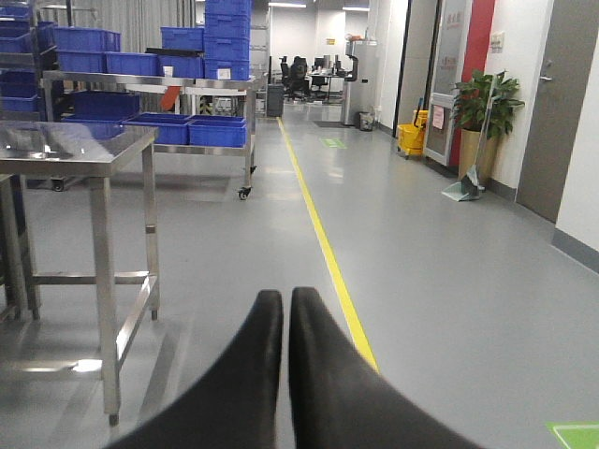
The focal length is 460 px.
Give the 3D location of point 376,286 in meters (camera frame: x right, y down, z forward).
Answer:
(0.418, 0.400, 2.243)

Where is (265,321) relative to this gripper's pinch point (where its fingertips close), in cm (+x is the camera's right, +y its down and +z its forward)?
(-0.5, -0.6, -2.4)

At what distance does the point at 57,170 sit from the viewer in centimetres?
109.3

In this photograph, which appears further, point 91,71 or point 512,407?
point 91,71

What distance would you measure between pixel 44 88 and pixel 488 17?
3710 millimetres

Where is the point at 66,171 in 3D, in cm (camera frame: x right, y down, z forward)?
(-51.9, -7.6, 108.6)

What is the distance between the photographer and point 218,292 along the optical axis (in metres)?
2.10

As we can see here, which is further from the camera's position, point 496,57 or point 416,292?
point 496,57

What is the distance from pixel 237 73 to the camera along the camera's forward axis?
3.43 m

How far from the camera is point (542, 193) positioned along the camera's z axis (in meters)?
3.47

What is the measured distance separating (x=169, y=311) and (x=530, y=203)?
2.92 m

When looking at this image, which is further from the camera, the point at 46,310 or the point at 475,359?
the point at 46,310

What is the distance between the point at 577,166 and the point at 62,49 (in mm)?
3464

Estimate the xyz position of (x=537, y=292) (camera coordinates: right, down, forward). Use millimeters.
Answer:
(1204, 430, 2279)

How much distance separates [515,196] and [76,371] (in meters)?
3.50

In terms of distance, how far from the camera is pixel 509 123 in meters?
3.82

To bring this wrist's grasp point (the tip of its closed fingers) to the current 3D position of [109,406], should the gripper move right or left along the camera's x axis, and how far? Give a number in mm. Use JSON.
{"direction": "left", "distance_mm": 503}

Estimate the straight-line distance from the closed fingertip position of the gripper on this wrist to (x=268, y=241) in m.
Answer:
2.60

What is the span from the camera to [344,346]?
0.09 m

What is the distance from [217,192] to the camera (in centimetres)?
362.1

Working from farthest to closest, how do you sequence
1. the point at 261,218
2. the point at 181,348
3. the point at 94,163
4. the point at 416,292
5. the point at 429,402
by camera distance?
the point at 261,218
the point at 416,292
the point at 181,348
the point at 429,402
the point at 94,163

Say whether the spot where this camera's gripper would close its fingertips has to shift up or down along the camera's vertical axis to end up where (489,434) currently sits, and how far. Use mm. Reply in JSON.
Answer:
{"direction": "down", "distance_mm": 644}

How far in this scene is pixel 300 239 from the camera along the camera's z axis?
2.77 meters

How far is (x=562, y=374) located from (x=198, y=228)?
1.99 metres

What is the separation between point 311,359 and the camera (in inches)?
3.29

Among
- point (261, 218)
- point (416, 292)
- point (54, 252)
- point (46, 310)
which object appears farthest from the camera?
point (261, 218)

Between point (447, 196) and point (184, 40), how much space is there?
95.42 inches
